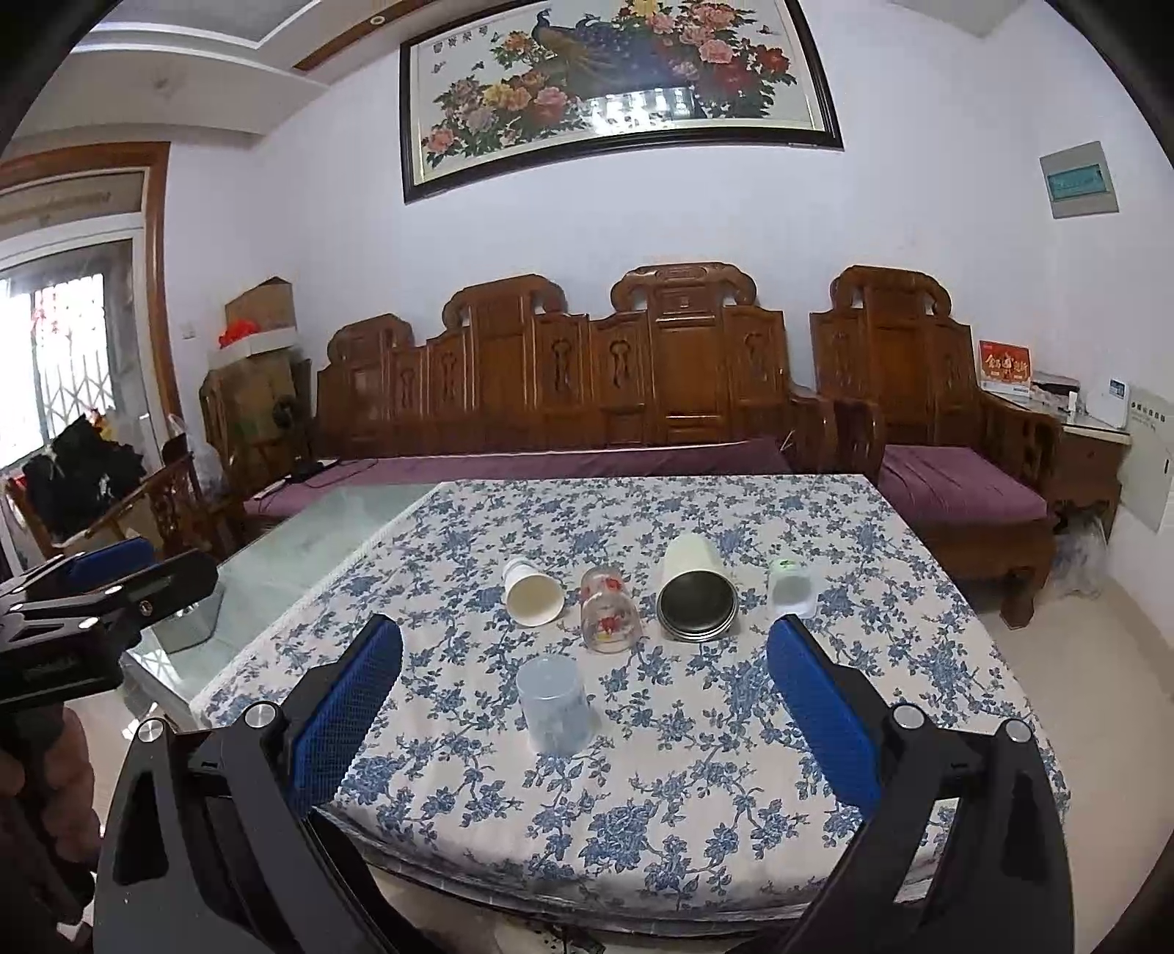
Of the white paper cup seen at (536, 597) and the small cup seen at (552, 693), the shallower in depth is the small cup.
Measured across, the white paper cup seen at (536, 597) comes to 8 centimeters.
